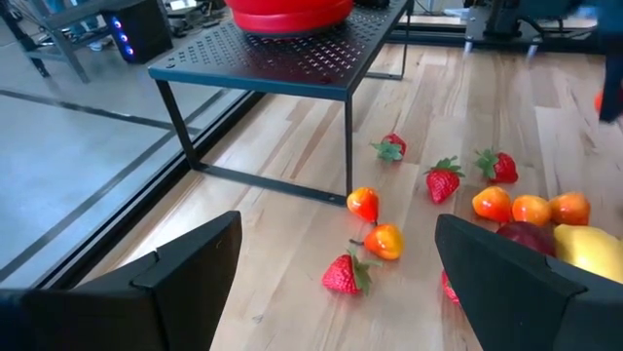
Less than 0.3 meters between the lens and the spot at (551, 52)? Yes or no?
No
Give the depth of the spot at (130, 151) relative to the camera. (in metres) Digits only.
1.919
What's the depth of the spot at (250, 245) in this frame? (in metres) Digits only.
0.313
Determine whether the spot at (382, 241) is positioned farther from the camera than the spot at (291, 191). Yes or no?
No
